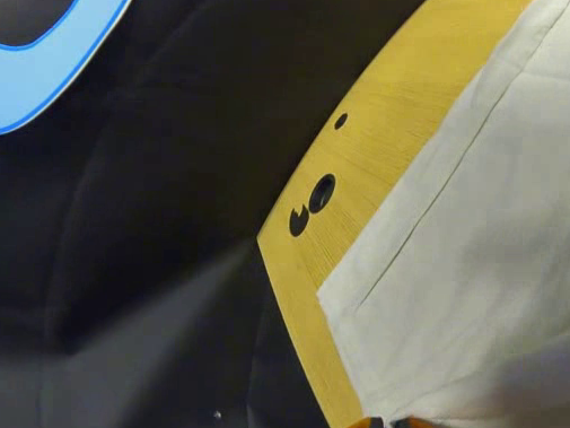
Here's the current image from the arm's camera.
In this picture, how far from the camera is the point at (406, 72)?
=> Somewhere near 407 millimeters.
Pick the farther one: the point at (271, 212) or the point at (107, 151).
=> The more distant is the point at (271, 212).
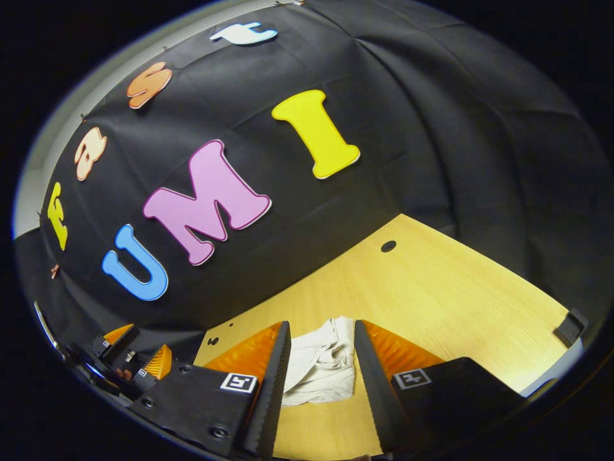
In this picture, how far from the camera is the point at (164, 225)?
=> Somewhere near 554 millimeters.
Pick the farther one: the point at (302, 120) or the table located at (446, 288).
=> The more distant is the point at (302, 120).
